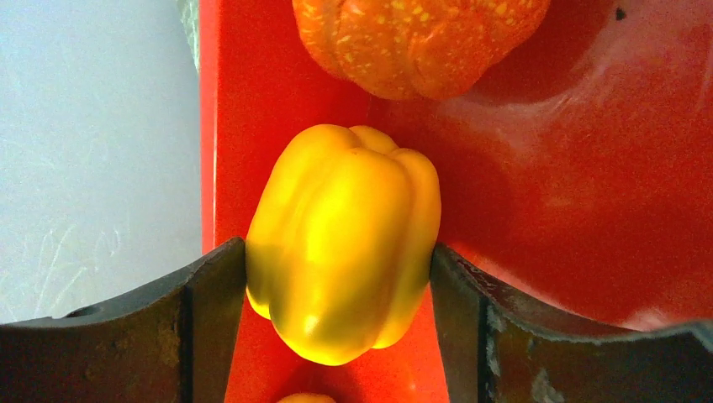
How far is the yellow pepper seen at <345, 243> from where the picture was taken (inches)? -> About 4.4 inches.
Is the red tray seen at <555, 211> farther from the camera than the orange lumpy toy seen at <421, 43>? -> yes
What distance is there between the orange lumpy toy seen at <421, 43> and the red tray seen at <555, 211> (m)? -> ~0.080 metres
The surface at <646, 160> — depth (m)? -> Maybe 0.106 metres.
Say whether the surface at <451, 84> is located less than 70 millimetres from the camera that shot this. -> no
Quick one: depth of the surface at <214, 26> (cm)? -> That's 11.7 centimetres.
